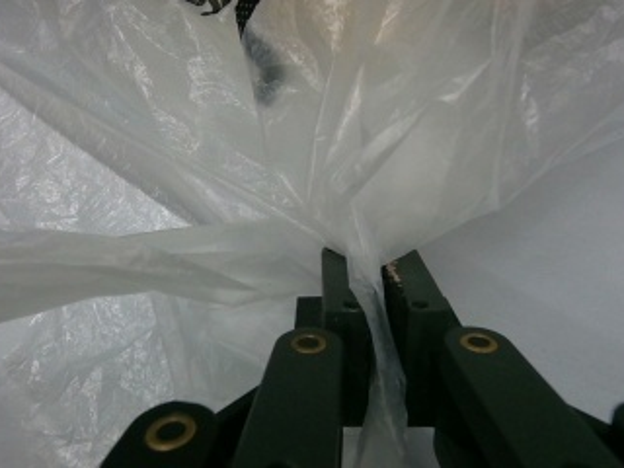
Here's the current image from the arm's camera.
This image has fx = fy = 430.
Determine the distance from the surface at <213, 117> to the surface at <215, 49>. No need to be exact. Best guess: 3 cm.
Let me know the depth of the surface at <190, 28>. No need to be exact. The surface at <190, 28> sits about 17 cm away.
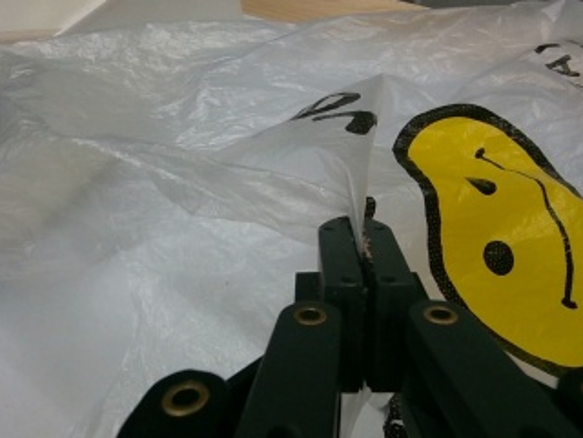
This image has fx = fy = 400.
Determine the distance from the surface at <232, 26> to the surface at <190, 331>. No need to be exact. Best guess: 18 cm.
Let me know the depth of the surface at <31, 407>. No need to be exact. The surface at <31, 407> sits about 20 cm away.
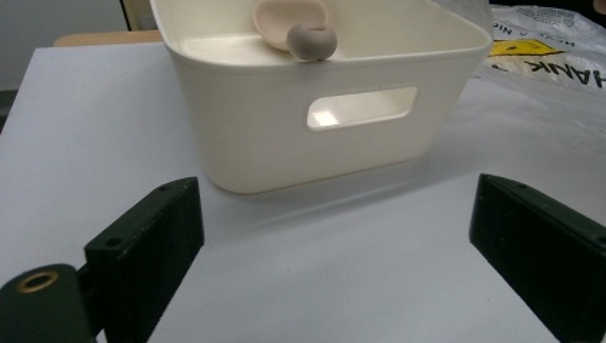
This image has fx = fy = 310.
Determine the distance from the surface at <593, 183> to the surface at <530, 105>. No need to be exact. Best guess: 12 cm.
Let me know the depth of the surface at <455, 247>. No need to be exact. The surface at <455, 247> sits about 19 cm away.
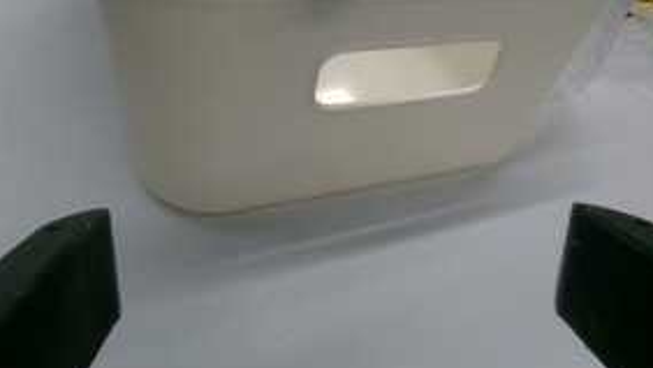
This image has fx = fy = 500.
Determine the distance from the surface at <163, 26> to the surface at <362, 341>. No need to be exact. Best guess: 12 cm.
Let me know the depth of the surface at <75, 315>. No need to be exact. The surface at <75, 315> sits about 8 cm away.
